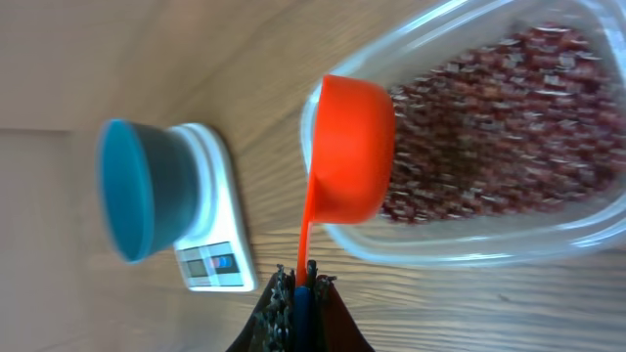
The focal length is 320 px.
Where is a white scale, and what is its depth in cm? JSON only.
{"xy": [211, 248], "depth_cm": 39.6}
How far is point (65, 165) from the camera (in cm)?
97.5
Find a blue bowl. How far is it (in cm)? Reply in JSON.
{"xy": [149, 180], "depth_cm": 30.8}
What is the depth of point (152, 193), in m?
0.309
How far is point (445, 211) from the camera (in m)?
0.194
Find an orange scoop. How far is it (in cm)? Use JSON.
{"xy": [355, 120], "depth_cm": 11.4}
